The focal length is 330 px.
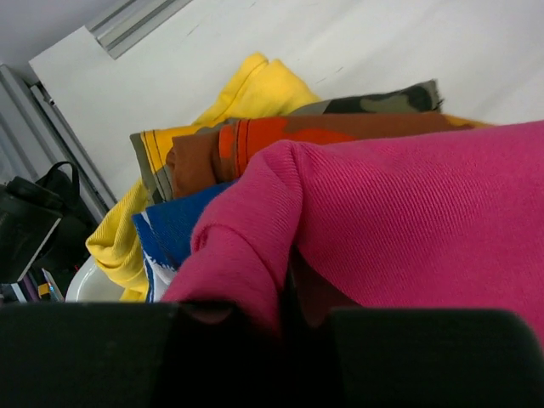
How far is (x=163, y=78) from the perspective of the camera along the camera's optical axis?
446 millimetres

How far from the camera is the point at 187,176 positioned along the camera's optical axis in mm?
223

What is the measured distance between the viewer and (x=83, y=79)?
0.458 m

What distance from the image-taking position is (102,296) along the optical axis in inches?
10.99

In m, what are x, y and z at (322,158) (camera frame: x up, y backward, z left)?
(0.018, -0.128, -0.018)

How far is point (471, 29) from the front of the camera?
42.8 centimetres

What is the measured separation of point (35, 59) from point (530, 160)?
0.601 meters

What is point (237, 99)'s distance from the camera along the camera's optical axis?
27.5cm

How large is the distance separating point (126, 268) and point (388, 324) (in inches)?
9.73

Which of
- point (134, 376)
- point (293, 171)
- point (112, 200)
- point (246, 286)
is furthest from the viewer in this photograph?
point (112, 200)

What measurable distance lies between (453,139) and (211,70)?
0.374 meters

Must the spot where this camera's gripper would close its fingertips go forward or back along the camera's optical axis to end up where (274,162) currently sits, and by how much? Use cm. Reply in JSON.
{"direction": "back", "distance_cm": 2.9}

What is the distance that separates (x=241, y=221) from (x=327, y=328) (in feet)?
0.214

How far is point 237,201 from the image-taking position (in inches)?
4.11

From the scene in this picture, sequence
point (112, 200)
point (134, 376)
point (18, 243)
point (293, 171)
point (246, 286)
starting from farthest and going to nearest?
point (112, 200) > point (18, 243) > point (293, 171) > point (246, 286) > point (134, 376)

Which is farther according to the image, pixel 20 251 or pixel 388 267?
pixel 20 251

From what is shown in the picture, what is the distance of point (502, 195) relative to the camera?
0.434 ft

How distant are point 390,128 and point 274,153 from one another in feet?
0.414

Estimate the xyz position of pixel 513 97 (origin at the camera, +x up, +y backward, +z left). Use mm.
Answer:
(131, -394, -286)

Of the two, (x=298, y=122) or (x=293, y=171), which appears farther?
(x=298, y=122)

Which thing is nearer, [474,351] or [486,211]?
[474,351]

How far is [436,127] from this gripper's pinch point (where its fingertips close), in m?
0.143

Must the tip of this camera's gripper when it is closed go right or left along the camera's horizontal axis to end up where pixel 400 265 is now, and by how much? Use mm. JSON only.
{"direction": "right", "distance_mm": 51}

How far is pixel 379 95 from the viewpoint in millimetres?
242

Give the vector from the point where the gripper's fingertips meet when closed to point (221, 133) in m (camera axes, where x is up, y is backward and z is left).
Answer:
(0.066, -0.077, 0.036)

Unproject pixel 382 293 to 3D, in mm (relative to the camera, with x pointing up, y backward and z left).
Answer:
(-36, -136, -44)

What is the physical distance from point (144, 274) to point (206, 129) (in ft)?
0.396
